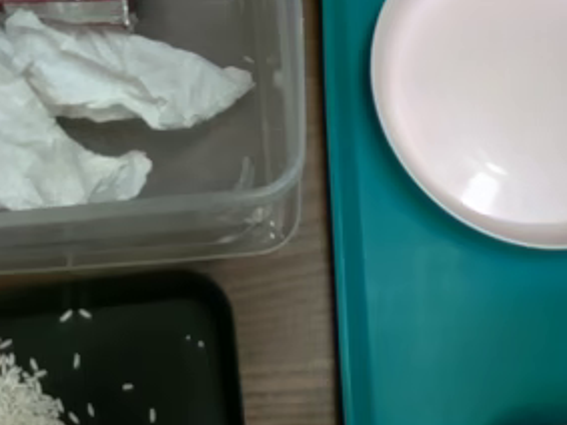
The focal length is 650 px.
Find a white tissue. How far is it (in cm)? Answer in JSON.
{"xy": [105, 73], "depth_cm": 29.7}
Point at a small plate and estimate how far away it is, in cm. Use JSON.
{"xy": [541, 81], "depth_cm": 36.7}
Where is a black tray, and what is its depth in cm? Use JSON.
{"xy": [155, 343], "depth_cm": 32.3}
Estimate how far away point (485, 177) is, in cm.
35.4
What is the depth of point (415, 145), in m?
0.351
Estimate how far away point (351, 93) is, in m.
0.356
